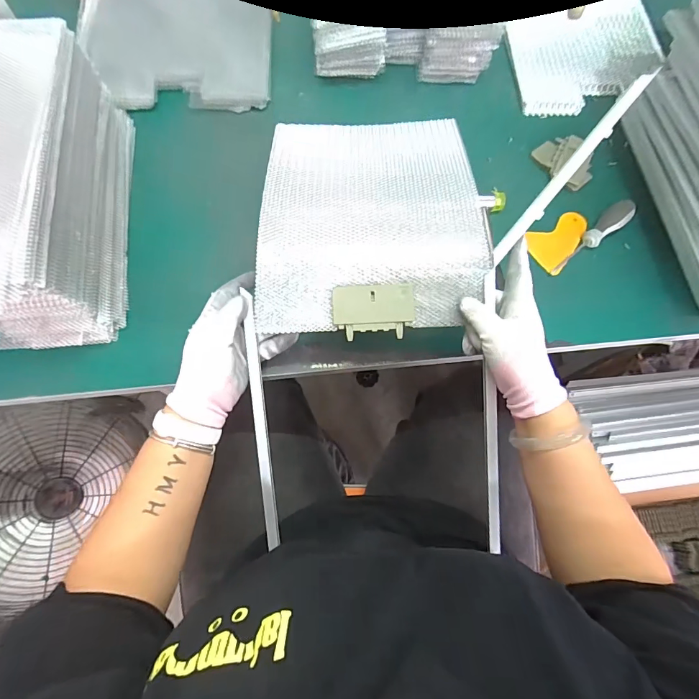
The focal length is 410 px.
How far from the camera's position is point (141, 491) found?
0.371m

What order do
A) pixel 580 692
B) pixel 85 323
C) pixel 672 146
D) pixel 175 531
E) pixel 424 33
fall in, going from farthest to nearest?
pixel 424 33, pixel 672 146, pixel 85 323, pixel 175 531, pixel 580 692

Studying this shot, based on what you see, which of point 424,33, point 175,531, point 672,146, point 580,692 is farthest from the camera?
point 424,33

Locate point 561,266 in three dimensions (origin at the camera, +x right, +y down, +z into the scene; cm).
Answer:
(28.1, -11.0, 54.1)

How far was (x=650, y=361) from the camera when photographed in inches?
39.54

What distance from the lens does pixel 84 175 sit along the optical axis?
464 millimetres

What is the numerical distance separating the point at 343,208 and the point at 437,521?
0.419m

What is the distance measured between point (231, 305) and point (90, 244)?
0.187 m

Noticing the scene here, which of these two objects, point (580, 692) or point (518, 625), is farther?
point (518, 625)

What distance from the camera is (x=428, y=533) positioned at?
54.2 cm

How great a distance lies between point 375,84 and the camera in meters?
0.646

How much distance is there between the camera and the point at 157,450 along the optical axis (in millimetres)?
381

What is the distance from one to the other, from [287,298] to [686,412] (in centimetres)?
89.7

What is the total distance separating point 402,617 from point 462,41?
27.05 inches

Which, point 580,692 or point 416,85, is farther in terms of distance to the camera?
point 416,85

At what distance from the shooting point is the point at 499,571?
1.007 ft

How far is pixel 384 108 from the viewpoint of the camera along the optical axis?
0.639 meters

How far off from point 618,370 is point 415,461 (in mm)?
749

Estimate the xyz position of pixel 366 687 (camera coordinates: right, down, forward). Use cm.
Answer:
(0.9, 17.6, 21.3)

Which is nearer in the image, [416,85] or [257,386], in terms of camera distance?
[257,386]

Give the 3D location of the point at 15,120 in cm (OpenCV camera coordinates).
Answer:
(-33.7, -23.1, 41.1)

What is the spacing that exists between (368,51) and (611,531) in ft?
2.158

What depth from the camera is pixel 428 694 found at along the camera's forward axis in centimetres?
21.2
